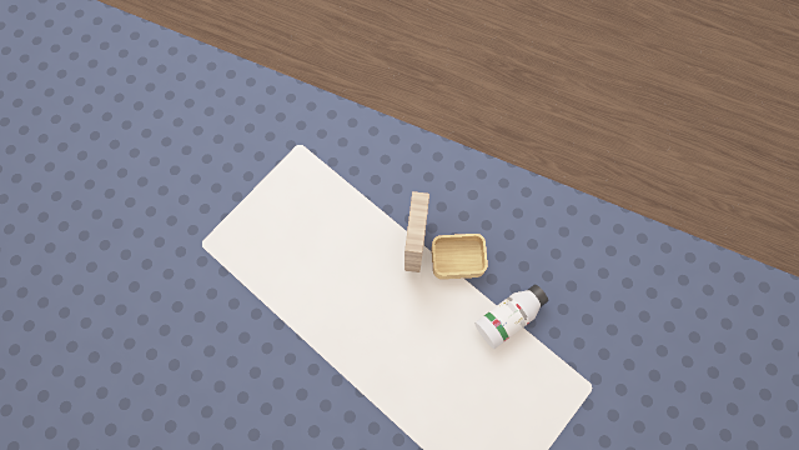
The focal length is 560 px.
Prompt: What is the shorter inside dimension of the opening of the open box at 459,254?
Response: 5 cm.

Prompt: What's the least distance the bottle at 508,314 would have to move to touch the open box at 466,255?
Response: 5 cm.

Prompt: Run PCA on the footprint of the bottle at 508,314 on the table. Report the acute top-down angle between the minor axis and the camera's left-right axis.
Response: 56 deg.

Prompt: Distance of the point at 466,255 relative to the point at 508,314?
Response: 11 cm.

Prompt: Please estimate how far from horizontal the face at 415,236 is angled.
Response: 0 deg.

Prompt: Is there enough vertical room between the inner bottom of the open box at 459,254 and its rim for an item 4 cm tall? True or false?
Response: False.

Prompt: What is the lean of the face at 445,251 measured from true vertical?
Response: 90 deg.

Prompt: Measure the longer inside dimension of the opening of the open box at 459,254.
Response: 7 cm.

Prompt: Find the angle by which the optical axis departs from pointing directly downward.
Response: 16 deg.

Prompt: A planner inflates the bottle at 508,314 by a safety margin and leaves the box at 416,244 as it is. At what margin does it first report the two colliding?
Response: 10 cm.

